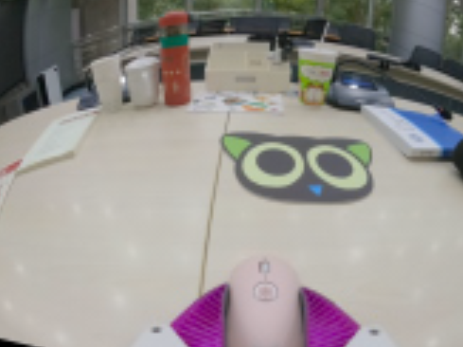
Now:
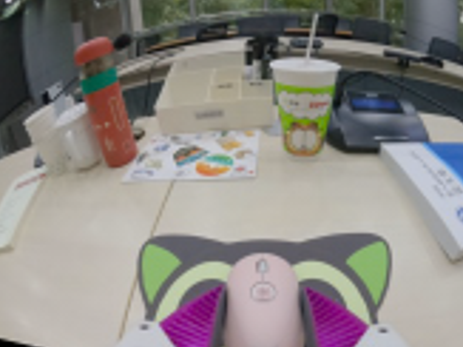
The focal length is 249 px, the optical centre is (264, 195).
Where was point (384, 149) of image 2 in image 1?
[364, 108]
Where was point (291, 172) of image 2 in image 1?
[306, 113]
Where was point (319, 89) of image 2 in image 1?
[327, 64]
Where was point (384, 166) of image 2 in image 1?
[363, 117]
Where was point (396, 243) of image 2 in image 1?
[373, 146]
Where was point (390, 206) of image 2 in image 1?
[368, 132]
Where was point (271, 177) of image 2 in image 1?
[294, 114]
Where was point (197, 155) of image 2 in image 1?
[240, 101]
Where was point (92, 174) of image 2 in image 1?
[153, 110]
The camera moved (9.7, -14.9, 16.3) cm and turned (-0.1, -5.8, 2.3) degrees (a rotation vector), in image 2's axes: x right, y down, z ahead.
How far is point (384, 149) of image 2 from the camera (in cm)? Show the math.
Match in image 1: (364, 108)
Lens distortion: too large to triangulate
Estimated depth ~ 33.7 cm
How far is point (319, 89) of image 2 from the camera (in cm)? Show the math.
Match in image 1: (327, 64)
Lens distortion: too large to triangulate
Estimated depth ~ 27.4 cm
